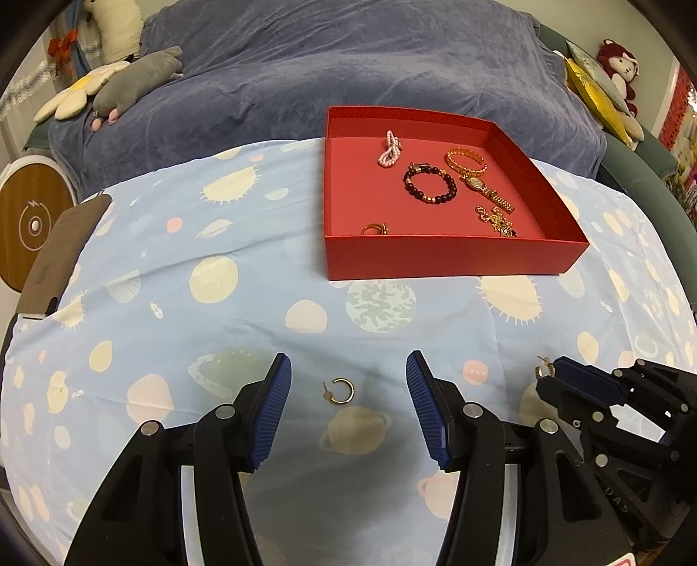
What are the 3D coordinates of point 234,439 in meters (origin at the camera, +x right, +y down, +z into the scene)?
(-0.035, 0.044, 0.067)

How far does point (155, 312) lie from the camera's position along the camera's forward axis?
0.184m

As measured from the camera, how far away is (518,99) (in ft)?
1.943

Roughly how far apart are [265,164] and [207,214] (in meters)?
0.099

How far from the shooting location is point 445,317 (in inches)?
7.52

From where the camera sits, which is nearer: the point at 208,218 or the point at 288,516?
the point at 288,516

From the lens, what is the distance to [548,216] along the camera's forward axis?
22.7 cm

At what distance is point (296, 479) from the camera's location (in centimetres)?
13.1

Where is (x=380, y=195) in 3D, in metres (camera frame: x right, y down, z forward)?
(0.031, -0.099, 0.260)

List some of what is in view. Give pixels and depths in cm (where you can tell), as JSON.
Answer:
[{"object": "red tray", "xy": [436, 255], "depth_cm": 18.4}, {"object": "dark bead bracelet", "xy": [429, 185]}, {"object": "brown flat case", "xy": [61, 257]}, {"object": "ring", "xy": [380, 227]}, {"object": "dark blue cover", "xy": [349, 65], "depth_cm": 57.6}]

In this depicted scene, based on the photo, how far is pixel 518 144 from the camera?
66.7cm

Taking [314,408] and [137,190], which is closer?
[314,408]

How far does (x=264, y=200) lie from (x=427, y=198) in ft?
0.539

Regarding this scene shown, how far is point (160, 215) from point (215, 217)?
0.083m

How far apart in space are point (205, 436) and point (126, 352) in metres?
0.178

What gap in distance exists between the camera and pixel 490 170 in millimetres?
300

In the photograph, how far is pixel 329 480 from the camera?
132 millimetres

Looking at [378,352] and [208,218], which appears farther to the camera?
[208,218]
